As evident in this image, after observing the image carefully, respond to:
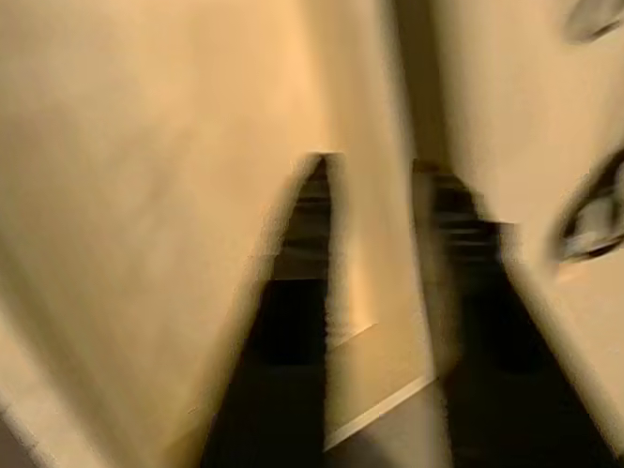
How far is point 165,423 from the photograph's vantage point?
1.361 feet

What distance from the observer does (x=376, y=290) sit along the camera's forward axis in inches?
17.36

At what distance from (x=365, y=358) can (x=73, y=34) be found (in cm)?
29.2

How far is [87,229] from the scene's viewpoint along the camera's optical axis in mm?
332

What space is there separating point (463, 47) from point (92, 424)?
0.226 metres

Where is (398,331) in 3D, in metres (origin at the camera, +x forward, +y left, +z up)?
(0.452, -0.064, -0.072)

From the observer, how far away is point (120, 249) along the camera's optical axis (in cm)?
34.7

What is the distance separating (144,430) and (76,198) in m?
0.163

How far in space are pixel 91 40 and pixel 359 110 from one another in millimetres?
146

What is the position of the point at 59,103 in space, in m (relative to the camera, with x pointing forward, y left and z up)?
(0.295, 0.123, 0.064)

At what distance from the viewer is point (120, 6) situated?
0.938 feet

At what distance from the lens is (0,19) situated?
0.870 feet

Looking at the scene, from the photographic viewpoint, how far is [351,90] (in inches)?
13.35

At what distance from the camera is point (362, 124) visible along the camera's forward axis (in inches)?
13.63

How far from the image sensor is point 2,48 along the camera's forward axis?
0.272 m

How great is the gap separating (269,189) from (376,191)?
6.6cm

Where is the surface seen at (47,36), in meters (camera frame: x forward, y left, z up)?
(0.278, 0.122, 0.092)

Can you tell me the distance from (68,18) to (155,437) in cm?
26.6
